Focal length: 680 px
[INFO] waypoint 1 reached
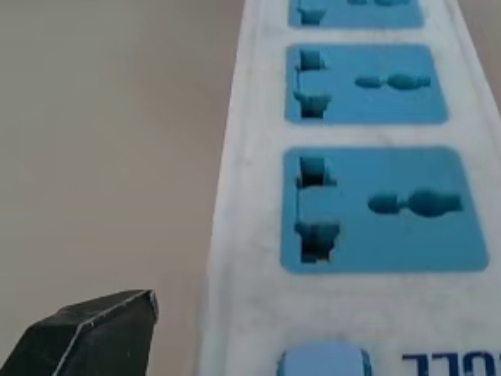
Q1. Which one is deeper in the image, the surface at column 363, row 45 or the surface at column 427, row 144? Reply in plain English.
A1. Comparing how far the surface at column 427, row 144 and the surface at column 363, row 45 are from the camera, the farther is the surface at column 363, row 45.

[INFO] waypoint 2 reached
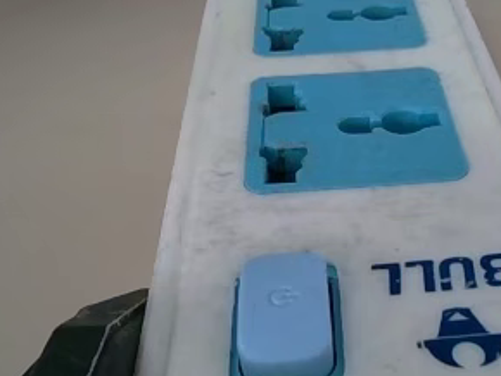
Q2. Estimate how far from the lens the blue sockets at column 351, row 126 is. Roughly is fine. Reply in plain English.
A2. From the lens, the blue sockets at column 351, row 126 are about 11 centimeters away.

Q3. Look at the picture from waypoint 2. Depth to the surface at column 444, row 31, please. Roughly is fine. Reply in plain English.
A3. By my estimate, the surface at column 444, row 31 is 13 centimeters from the camera.

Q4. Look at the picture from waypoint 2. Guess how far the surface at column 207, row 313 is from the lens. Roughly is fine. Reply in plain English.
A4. Measured from the camera, the surface at column 207, row 313 is 8 centimeters away.

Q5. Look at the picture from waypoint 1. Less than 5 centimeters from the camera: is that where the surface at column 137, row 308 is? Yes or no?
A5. no

